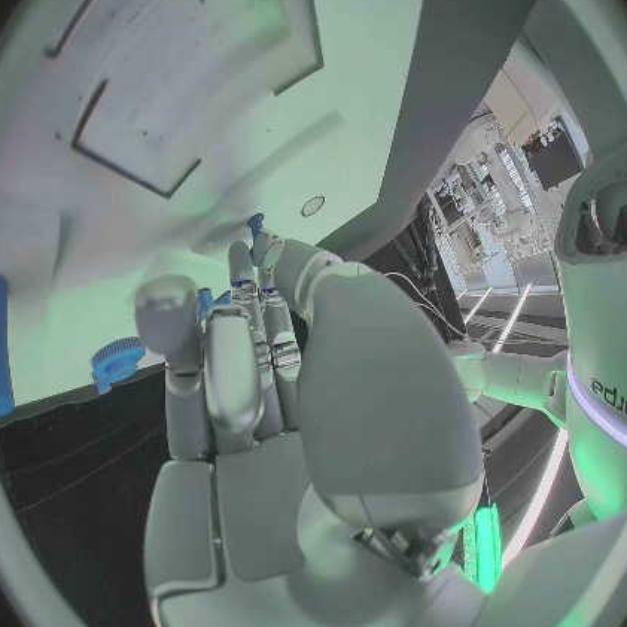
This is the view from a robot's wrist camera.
1. From this vantage point, how far off is the spot at pixel 198,231?
Options: 11 centimeters | 5 centimeters
11 centimeters
2. Who is nearer to the camera, the spot at pixel 194,240 or the spot at pixel 417,259?
Options: the spot at pixel 194,240 | the spot at pixel 417,259
the spot at pixel 194,240
3. Pick the nearer of the spot at pixel 407,124 and the spot at pixel 277,158.
Options: the spot at pixel 277,158 | the spot at pixel 407,124
the spot at pixel 277,158
4. What's the depth to the spot at pixel 425,100?
Options: 11 centimeters | 6 centimeters
11 centimeters
5. Along the viewing direction, how far away is the spot at pixel 207,264?
Options: 14 centimeters | 3 centimeters | 7 centimeters
14 centimeters
6. I'd like to know the distance between the spot at pixel 407,124 and the spot at pixel 425,100. A rough figure will do.
2 centimeters.
